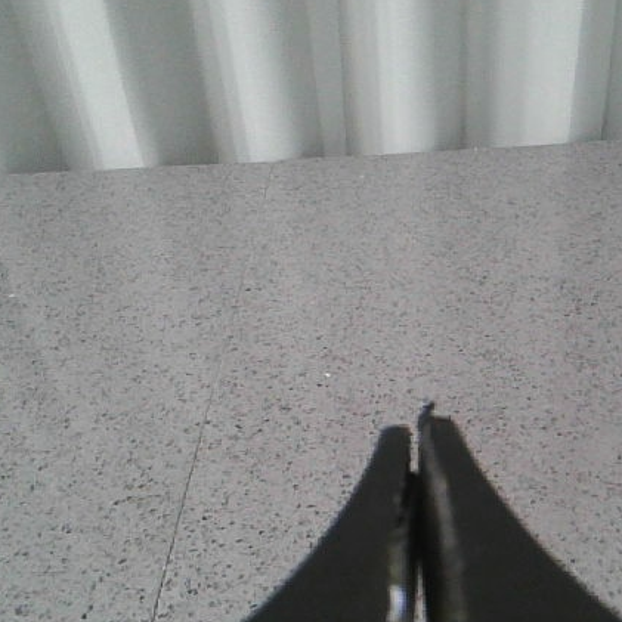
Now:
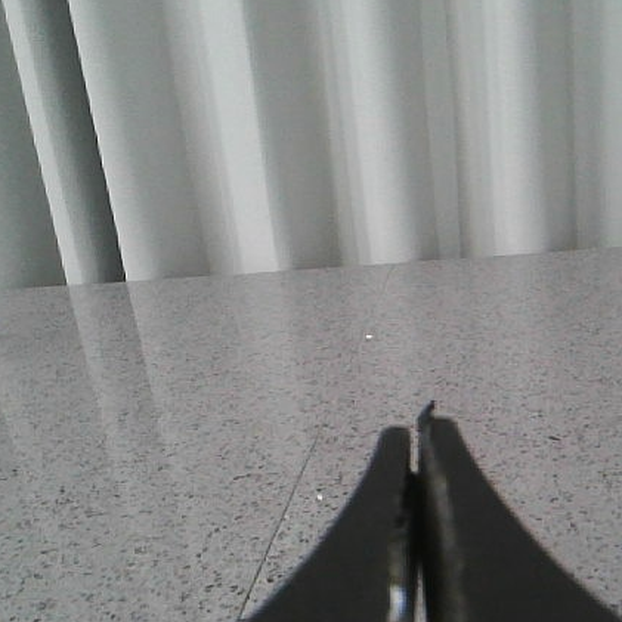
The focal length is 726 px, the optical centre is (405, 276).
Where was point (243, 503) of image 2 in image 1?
[126, 539]
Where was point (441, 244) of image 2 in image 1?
[324, 138]
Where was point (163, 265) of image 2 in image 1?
[7, 158]
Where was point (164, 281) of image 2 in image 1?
[10, 178]
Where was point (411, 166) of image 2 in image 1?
[289, 55]
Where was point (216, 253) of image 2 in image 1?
[68, 143]
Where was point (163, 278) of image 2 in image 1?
[8, 173]
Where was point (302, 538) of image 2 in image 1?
[191, 588]
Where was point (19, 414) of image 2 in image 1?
out of view
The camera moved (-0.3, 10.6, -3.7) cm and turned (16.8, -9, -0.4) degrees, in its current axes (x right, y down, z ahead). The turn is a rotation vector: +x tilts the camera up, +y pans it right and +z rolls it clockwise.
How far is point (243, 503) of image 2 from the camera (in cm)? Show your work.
In image 1: (126, 539)
Lens distortion: small
Corrected for the turn = (126, 539) rotated by (-16.8, 9, 0.4) degrees = (214, 793)
Shift in y = 793 - 503 = 290 px
Pixels from centre = 793 - 276 = 517 px
Depth = (focal length * move down - pixels from centre * move ahead) / shift = (726 * 10.6 - 517 * (-3.7)) / 290 = (7695.6 - (-1912.9)) / 290 = 9608.5 / 290 = 33.1 cm
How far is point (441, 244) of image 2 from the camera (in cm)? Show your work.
In image 1: (324, 138)
Lens distortion: small
Corrected for the turn = (324, 138) rotated by (-16.8, 9, 0.4) degrees = (440, 353)
Shift in y = 353 - 244 = 109 px
Pixels from centre = 353 - 276 = 77 px
Depth = (focal length * move down - pixels from centre * move ahead) / shift = (726 * 10.6 - 77 * (-3.7)) / 109 = (7695.6 - (-284.9)) / 109 = 7980.5 / 109 = 73.2 cm
